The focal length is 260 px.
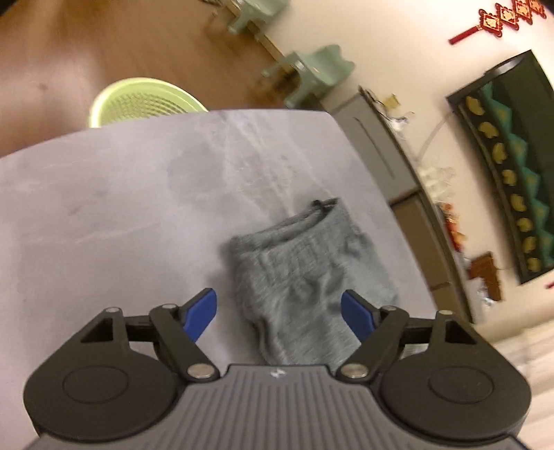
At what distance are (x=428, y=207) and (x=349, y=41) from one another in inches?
50.86

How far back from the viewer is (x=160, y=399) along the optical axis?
0.049m

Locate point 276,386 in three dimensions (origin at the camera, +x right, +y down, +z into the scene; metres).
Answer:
(-0.001, 0.037, 0.056)

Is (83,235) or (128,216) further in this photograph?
(128,216)

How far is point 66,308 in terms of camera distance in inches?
4.03

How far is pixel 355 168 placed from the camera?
471 millimetres

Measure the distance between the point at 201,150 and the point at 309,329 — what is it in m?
0.182

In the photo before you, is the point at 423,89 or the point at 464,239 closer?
the point at 423,89

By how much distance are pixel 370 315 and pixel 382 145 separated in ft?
4.663

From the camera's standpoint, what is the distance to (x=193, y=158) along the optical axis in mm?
208

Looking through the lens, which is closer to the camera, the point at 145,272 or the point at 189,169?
the point at 145,272

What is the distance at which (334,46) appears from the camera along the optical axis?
55.81 inches

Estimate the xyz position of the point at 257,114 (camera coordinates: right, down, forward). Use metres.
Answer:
(-0.028, -0.157, 0.305)

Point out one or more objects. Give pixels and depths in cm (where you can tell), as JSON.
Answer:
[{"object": "drawstring waistband", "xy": [304, 217]}, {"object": "heather-grey knit garment", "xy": [304, 277], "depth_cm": 22.5}, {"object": "pale grey matte table", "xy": [104, 193], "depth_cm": 14.1}, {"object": "lime-green plastic basket", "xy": [145, 102], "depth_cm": 45.7}]

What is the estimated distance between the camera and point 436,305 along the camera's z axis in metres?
1.382

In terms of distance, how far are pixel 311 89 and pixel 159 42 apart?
947mm

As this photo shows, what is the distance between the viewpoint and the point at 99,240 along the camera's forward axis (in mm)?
131

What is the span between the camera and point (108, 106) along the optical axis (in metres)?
0.371
